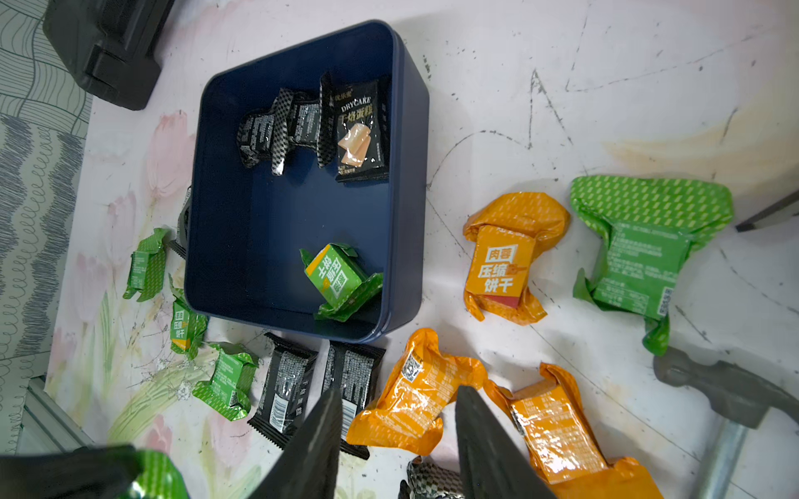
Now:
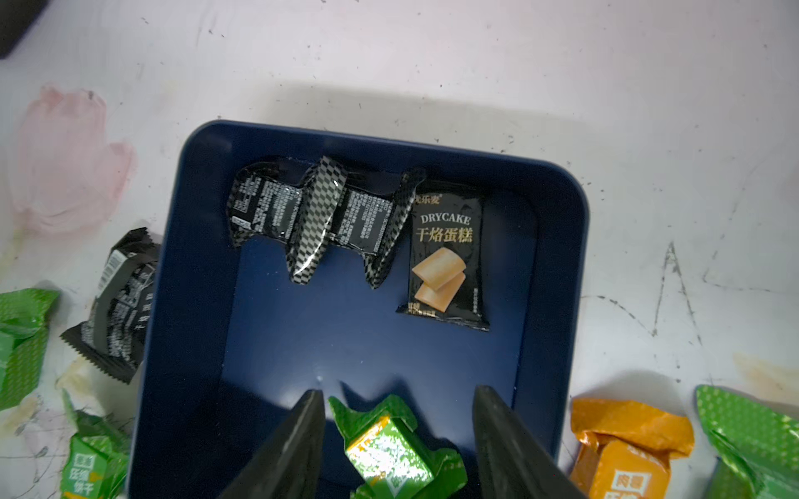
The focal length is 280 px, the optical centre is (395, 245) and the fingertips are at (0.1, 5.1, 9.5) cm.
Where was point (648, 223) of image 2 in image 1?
[513, 62]
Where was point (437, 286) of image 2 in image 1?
[355, 150]
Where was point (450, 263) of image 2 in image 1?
[360, 131]
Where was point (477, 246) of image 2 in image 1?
[377, 114]
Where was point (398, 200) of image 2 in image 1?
[323, 101]
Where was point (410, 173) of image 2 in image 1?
[325, 78]
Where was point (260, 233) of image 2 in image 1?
[255, 151]
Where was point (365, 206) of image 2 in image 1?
[307, 112]
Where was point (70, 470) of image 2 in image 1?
[174, 323]
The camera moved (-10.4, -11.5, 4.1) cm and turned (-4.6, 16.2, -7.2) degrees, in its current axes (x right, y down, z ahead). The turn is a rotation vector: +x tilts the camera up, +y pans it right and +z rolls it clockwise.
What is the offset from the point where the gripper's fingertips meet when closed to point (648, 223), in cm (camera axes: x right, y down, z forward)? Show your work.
Match in image 1: (513, 62)
Lens distortion: small
Without the rotation = (513, 62) rotated by (4.6, -16.2, 7.2) degrees = (454, 57)
Shift in x = 454 - 648 = -194 px
Pixels from centre = 454 - 395 = 59 px
Depth = (focal length × move right - pixels from centre × move ahead) / shift = (280 × (-10.4) - 59 × 4.1) / (-194) = (-2912 - 241.9) / (-194) = -3153.9 / (-194) = 16.3 cm
Right of the camera = (x - centre x) × depth / focal length = (648 - 395) × 16.3 / 280 = 14.7 cm
Down from the camera = (y - centre y) × depth / focal length = (223 - 245) × 16.3 / 280 = -1.3 cm
Offset = (right, down, depth) - fingertips = (14.7, -1.3, 16.3) - (0.1, 5.1, 9.5) = (14.6, -6.4, 6.8) cm
Between the fingers? no
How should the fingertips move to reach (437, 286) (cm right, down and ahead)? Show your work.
Match in image 1: (355, 150)
Lens distortion: small
Without the rotation = (355, 150) rotated by (4.6, -16.2, 7.2) degrees = (281, 105)
Shift in y = 105 - 286 = -181 px
Pixels from centre = 105 - 245 = -140 px
Depth = (focal length × move down - pixels from centre × move ahead) / shift = (280 × (-11.5) - (-140) × 4.1) / (-181) = (-3220 - (-574)) / (-181) = -2646 / (-181) = 14.6 cm
Right of the camera = (x - centre x) × depth / focal length = (437 - 395) × 14.6 / 280 = 2.2 cm
Down from the camera = (y - centre y) × depth / focal length = (286 - 245) × 14.6 / 280 = 2.1 cm
Offset = (right, down, depth) - fingertips = (2.2, 2.1, 14.6) - (0.1, 5.1, 9.5) = (2.1, -3.0, 5.1) cm
Between the fingers? no
